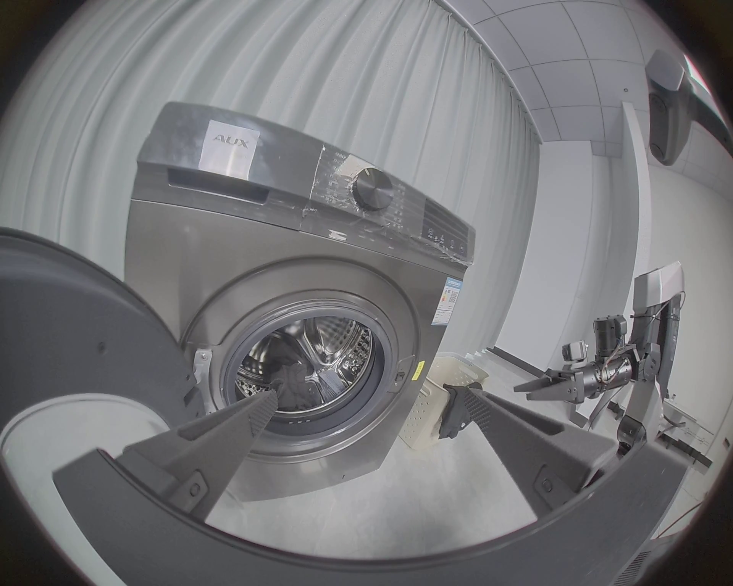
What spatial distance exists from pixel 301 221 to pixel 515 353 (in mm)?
2671

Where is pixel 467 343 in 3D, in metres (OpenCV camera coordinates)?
(0.990, 0.509, 1.777)

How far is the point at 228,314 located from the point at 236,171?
17.7 centimetres

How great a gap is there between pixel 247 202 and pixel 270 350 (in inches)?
19.73

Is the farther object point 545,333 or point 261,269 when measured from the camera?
point 545,333

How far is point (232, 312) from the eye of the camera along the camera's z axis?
23.1 cm

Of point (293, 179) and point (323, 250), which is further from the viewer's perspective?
point (323, 250)

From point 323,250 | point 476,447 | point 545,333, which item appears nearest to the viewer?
point 323,250

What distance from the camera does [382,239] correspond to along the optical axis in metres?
0.292

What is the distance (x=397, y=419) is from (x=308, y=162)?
603mm

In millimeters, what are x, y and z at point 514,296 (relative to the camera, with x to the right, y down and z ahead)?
(1788, 52, 2057)

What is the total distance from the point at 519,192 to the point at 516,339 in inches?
64.79

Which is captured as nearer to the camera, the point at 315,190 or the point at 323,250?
the point at 315,190

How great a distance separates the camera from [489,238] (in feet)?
4.673

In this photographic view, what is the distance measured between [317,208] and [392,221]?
115 millimetres

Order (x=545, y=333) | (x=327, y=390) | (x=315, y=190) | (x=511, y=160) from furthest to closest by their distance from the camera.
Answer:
(x=545, y=333) > (x=511, y=160) > (x=327, y=390) > (x=315, y=190)

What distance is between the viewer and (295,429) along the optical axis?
1.208ft

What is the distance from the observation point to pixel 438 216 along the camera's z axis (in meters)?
0.340

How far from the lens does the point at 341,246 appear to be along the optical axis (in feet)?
0.874

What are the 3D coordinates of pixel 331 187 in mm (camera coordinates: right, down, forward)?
(-43, -132, 230)

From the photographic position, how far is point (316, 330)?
2.039ft

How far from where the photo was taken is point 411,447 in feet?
2.275

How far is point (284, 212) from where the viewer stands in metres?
0.216
